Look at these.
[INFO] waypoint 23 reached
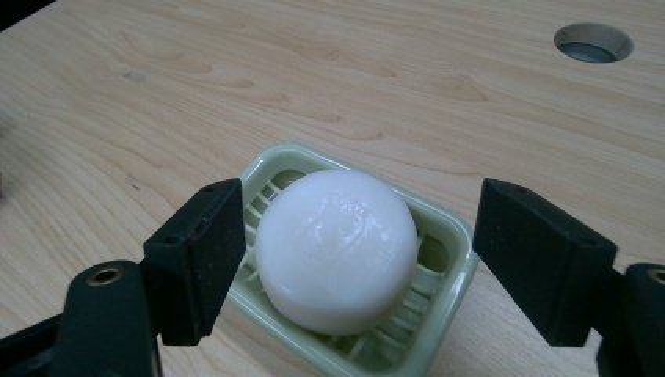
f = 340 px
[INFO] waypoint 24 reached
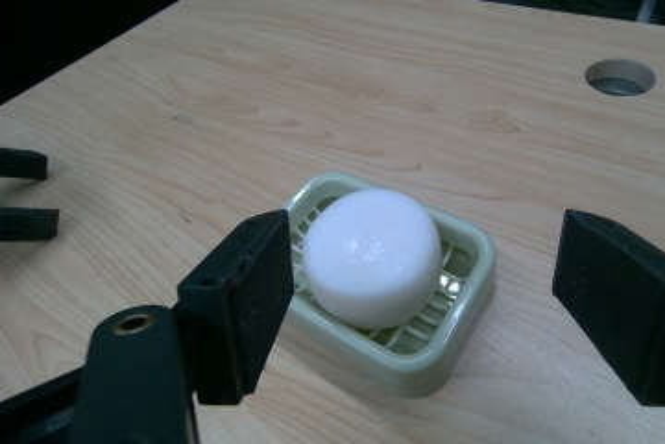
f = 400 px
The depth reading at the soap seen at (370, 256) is 7.0 inches.
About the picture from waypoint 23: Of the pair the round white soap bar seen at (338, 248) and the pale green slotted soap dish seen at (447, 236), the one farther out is the pale green slotted soap dish.
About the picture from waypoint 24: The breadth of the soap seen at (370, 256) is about 2.6 inches.
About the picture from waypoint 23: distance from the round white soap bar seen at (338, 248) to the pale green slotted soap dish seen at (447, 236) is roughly 2.1 inches
